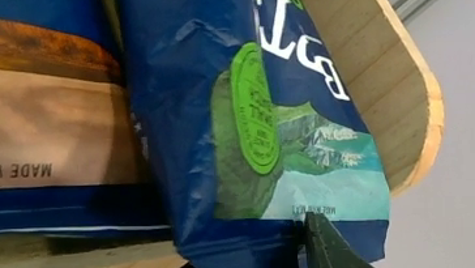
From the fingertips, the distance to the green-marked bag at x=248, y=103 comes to 5.3 centimeters.
